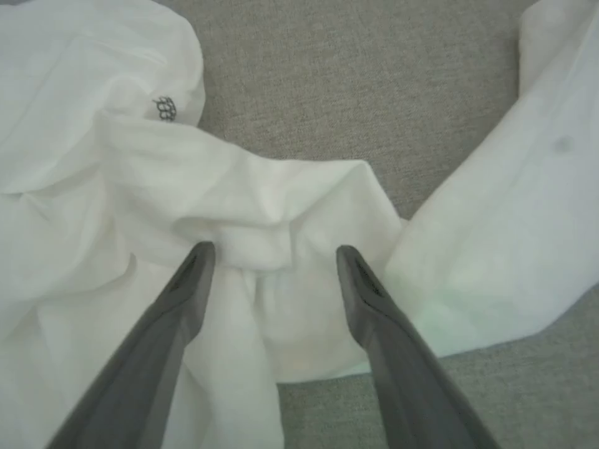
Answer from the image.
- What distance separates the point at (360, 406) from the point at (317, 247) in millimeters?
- 63 millimetres.
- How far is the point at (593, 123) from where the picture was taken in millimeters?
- 119 millimetres.
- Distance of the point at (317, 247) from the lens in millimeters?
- 120 millimetres.
